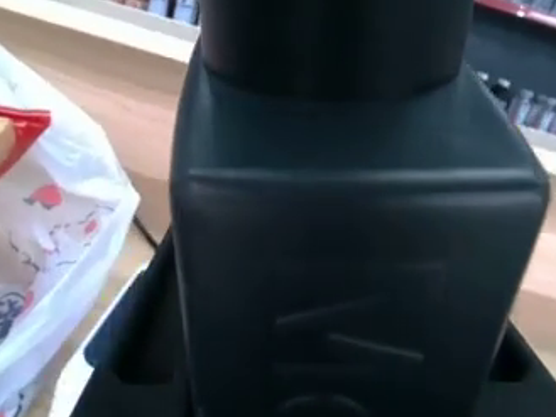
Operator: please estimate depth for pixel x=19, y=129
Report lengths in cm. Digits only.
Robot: 34.0
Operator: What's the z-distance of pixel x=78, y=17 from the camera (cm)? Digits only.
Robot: 48.8
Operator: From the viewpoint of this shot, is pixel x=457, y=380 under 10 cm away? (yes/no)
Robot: yes
